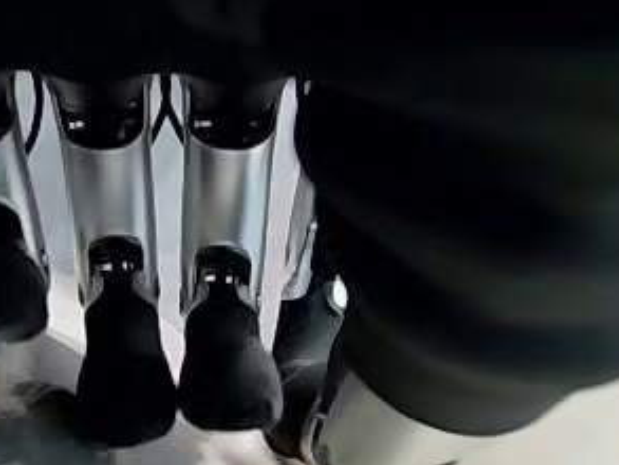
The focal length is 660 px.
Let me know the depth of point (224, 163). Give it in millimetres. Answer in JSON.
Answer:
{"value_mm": 127}
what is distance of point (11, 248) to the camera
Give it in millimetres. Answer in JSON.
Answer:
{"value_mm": 121}
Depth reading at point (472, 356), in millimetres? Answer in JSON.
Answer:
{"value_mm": 77}
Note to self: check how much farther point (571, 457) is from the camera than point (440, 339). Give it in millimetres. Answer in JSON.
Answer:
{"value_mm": 123}
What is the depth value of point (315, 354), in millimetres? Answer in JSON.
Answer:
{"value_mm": 127}
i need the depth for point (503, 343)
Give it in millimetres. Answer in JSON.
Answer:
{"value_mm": 75}
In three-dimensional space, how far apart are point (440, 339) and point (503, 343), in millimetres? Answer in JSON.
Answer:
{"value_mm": 7}
